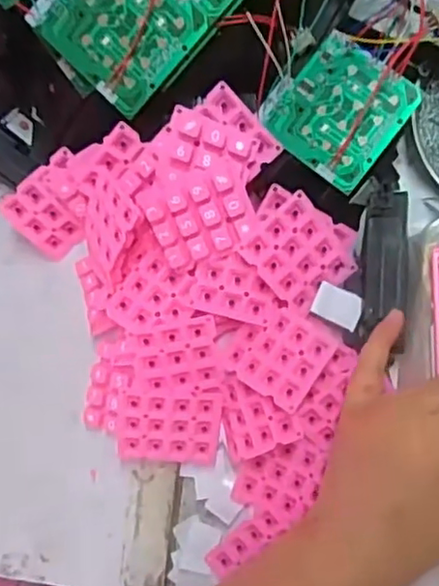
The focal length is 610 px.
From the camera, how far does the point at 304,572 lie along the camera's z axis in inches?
10.71

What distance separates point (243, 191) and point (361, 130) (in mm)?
77

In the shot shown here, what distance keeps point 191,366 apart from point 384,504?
0.15 m

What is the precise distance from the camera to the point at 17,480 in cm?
42.3

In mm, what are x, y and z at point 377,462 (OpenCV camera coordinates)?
(73, 78, 266)

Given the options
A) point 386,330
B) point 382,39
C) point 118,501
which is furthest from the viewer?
point 118,501

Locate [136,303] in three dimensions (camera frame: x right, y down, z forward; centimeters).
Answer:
(-4.8, 0.7, 37.8)

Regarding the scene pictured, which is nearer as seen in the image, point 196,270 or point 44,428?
point 196,270

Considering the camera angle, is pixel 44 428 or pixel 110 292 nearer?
pixel 110 292

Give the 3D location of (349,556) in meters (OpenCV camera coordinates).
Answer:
(0.059, 0.121, 0.263)

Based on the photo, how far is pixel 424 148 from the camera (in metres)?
0.37

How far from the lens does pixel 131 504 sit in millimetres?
390

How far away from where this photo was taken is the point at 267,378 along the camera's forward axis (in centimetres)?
35.3

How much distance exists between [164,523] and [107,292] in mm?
150

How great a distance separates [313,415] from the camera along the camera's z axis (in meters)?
0.35

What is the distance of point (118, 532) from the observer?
0.39m

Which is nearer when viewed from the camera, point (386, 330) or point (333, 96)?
point (386, 330)

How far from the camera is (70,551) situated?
39.9 cm

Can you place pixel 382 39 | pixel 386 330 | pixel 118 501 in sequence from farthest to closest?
pixel 118 501
pixel 382 39
pixel 386 330

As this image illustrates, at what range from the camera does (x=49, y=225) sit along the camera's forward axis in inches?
16.76

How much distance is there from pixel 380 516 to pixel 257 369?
4.79 inches

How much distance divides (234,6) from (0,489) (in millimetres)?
339

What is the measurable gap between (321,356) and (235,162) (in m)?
0.12
